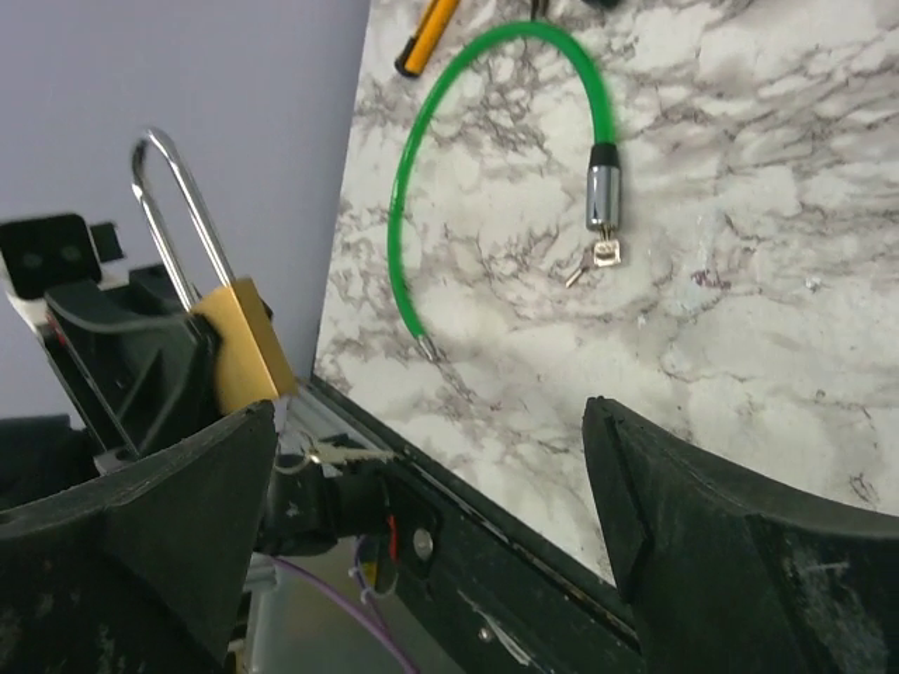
> Q: how far are the fingertips from the shackle?
approx. 0.149 metres
> What is the fingertip distance to the padlock?
approx. 0.084 metres
